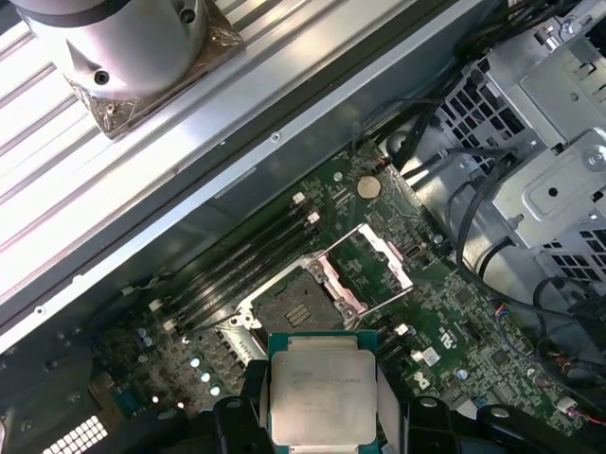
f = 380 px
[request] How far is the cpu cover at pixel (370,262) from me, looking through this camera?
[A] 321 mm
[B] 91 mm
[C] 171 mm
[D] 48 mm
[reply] A
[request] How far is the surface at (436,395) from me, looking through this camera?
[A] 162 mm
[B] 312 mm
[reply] B
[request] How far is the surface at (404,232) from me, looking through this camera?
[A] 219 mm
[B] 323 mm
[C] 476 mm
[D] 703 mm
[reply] B
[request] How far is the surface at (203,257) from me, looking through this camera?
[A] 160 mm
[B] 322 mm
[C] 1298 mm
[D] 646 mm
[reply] B
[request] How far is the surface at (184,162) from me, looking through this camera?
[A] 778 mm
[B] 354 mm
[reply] B
